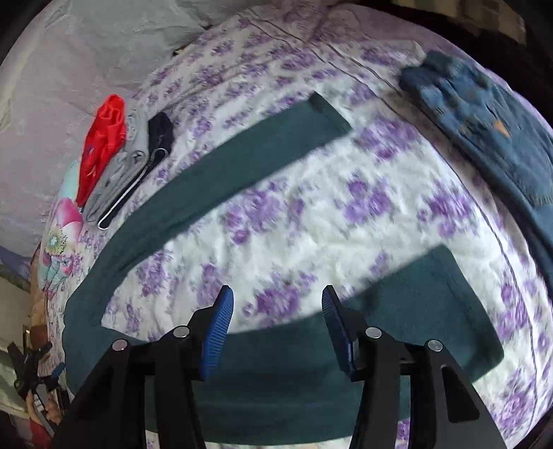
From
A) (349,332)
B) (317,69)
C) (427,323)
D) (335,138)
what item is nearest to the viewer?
(349,332)

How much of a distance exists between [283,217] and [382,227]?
3.27 inches

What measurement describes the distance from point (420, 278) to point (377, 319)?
0.131ft

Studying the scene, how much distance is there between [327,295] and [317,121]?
0.194 metres

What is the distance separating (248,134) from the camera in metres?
0.264

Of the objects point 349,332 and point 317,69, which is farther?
point 317,69

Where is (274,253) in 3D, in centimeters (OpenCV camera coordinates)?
(-0.2, 2.4, 17.5)

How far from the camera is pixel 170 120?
0.433 metres

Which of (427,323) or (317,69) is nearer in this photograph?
(427,323)

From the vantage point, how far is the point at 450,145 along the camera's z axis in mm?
145

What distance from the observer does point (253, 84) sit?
33.9cm

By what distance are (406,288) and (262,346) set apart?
109mm

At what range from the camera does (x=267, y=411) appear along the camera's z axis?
0.111m

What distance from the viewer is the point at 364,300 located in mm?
129

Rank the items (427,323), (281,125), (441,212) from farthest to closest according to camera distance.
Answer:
(281,125) → (441,212) → (427,323)

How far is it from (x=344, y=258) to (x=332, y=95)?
0.711 feet

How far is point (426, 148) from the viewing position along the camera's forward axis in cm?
15.4

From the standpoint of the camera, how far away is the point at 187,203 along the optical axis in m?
0.242

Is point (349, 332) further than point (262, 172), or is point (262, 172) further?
point (262, 172)

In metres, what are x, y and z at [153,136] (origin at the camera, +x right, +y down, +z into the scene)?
(-0.249, -0.183, 0.366)

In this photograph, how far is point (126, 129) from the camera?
0.322 m

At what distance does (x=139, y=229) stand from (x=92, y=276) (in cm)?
16.0

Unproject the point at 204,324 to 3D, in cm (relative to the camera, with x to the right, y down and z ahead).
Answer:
(-3.0, 4.1, 7.9)
